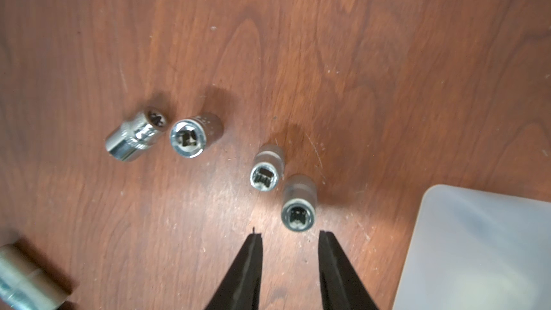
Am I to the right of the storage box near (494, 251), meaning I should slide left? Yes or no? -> no
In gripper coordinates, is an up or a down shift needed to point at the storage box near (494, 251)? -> It's down in the gripper's frame.
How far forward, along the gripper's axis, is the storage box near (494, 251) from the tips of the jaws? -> 0.6 in along the approach axis.
